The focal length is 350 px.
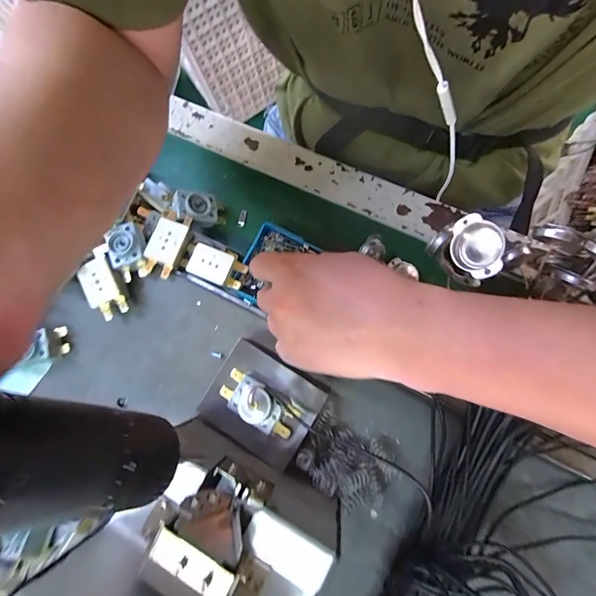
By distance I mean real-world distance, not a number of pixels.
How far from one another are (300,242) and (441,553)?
0.247 metres

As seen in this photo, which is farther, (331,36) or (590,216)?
(590,216)

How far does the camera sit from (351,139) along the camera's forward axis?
348 millimetres

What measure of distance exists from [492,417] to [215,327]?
21.7cm

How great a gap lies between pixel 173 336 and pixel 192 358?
25 mm

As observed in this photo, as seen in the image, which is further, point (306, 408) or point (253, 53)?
point (253, 53)

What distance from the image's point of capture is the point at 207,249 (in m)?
0.309

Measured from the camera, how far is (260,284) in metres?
0.319

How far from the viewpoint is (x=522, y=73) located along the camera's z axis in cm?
20.5

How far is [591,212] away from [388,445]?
1.866ft

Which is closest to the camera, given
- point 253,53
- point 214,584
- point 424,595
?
point 214,584

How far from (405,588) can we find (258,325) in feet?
0.683

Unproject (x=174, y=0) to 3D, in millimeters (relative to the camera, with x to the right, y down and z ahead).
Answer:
(-79, -191, 226)

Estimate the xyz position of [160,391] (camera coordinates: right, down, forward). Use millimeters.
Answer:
(-116, 79, 297)

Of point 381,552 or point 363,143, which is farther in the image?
point 363,143

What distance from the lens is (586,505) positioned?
252mm

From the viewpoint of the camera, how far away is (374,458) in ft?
0.858

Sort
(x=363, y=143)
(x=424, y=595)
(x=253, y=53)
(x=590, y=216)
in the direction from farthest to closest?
(x=253, y=53)
(x=590, y=216)
(x=363, y=143)
(x=424, y=595)

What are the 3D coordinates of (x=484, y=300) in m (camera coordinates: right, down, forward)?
(0.092, 0.001, 0.173)

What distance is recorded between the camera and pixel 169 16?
22.8 cm

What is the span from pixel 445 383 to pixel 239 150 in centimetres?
29.7

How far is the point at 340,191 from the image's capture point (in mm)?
338

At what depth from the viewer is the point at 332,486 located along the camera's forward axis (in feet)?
0.844
